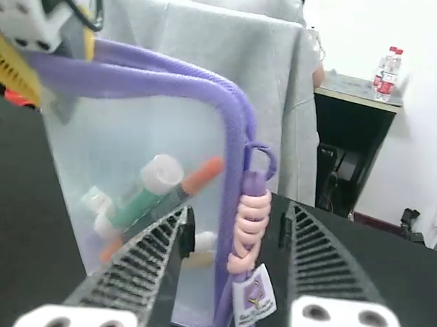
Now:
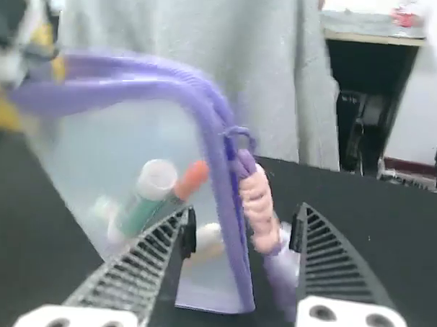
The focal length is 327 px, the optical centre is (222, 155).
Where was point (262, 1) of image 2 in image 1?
[262, 44]
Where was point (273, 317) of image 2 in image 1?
out of view
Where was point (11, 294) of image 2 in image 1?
out of view
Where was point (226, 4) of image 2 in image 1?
[228, 41]
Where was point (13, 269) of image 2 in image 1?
out of view
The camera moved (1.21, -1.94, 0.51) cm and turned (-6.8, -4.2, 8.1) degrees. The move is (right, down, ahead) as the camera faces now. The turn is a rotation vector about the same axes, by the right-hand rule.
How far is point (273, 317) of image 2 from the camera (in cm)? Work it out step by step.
In image 1: out of view, so can't triangulate
Depth by eye ~ 26.6 cm
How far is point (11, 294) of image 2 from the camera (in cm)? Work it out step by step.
In image 1: out of view, so can't triangulate
Depth by eye ~ 29.3 cm
